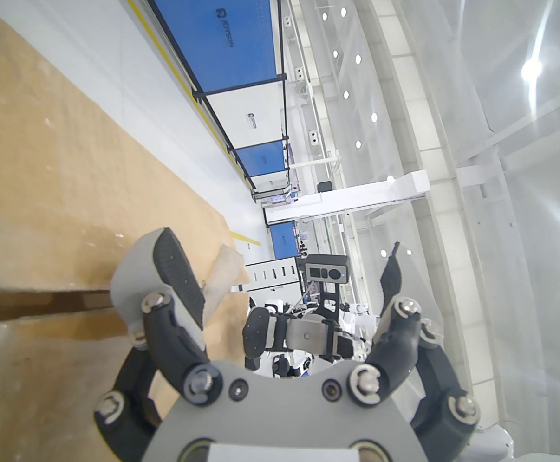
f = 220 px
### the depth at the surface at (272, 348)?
28 cm.

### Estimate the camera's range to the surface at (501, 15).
279 cm.

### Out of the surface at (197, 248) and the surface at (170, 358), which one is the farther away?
The surface at (197, 248).

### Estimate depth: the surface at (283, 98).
299 cm.

